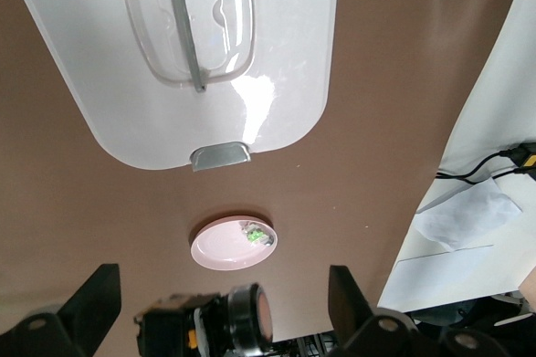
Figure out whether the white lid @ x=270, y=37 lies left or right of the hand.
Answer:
right
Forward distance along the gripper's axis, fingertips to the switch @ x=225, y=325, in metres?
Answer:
0.078 m
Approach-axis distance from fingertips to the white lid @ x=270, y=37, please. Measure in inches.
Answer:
6.0 in
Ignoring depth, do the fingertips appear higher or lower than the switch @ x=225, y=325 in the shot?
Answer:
higher
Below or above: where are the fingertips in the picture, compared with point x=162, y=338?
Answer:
above
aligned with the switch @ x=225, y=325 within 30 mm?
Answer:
nope
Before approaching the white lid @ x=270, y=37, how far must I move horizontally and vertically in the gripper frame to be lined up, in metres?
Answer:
right: 0.031 m, then up: 0.147 m
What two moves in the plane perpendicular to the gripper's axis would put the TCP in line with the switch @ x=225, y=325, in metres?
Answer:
left: 0.004 m, then down: 0.068 m
